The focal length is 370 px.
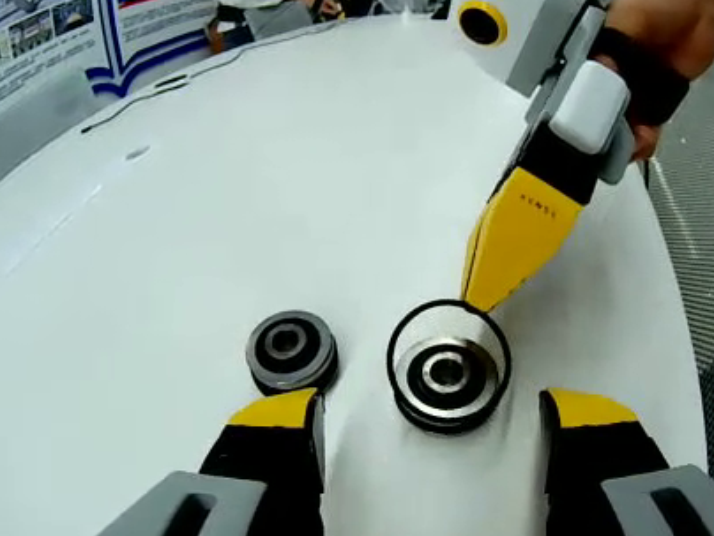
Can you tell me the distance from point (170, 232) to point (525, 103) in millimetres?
421

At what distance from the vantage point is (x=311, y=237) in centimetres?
25.2

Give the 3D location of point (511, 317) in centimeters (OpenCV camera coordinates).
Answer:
(7.8, 2.7, 17.9)

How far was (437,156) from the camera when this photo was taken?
31.4cm

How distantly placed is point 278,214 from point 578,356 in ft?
0.73

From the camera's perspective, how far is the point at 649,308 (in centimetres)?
15.9

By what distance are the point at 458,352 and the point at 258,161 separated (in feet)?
0.94

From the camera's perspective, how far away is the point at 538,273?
0.647ft

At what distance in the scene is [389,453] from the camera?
140mm

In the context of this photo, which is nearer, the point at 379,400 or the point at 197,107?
the point at 379,400

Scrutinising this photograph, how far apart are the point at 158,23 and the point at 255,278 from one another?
247.2 centimetres

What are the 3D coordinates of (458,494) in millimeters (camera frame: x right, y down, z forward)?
(34, 88, 122)

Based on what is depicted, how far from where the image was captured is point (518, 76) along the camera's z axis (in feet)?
0.54

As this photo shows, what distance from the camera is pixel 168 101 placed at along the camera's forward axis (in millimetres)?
664

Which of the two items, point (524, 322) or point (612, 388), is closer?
point (612, 388)

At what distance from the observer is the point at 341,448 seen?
14.5 cm

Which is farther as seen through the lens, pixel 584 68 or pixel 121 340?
pixel 121 340

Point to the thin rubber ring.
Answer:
(455, 303)
